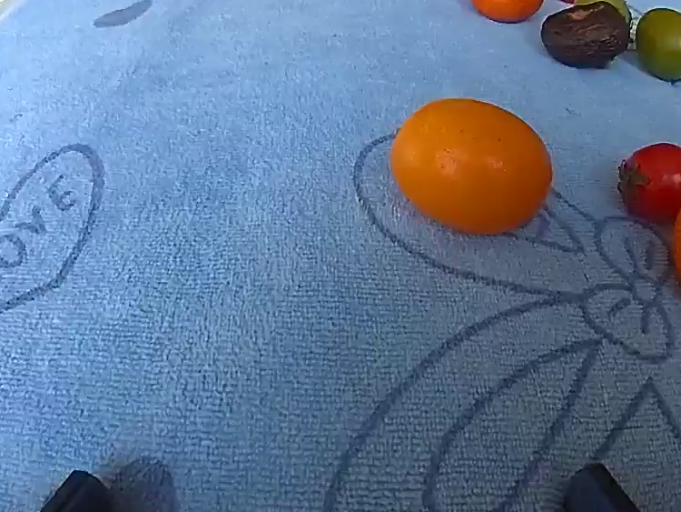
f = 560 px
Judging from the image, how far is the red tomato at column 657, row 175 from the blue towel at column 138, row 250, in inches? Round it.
6 in
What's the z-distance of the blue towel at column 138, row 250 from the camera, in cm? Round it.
15 cm
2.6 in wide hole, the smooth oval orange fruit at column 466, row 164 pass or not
yes
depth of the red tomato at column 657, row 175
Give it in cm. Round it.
15 cm
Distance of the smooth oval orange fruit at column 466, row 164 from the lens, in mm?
135 mm
